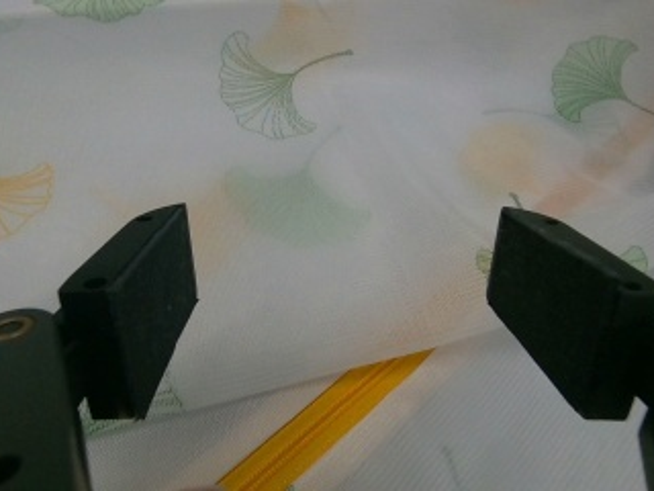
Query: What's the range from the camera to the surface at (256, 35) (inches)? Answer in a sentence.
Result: The surface at (256, 35) lies at roughly 8.7 in from the camera.
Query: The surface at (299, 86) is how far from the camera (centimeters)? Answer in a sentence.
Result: The distance between the lens and the surface at (299, 86) is 20.3 cm.
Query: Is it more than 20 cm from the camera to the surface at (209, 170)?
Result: no
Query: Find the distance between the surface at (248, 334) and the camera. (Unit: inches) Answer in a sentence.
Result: The distance between the lens and the surface at (248, 334) is 5.5 in.
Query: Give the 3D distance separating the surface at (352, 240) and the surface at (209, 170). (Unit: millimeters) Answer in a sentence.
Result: Between the surface at (352, 240) and the surface at (209, 170), the distance is 63 mm.
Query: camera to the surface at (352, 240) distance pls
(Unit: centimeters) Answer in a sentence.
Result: The camera sees the surface at (352, 240) at a depth of 16.1 cm.
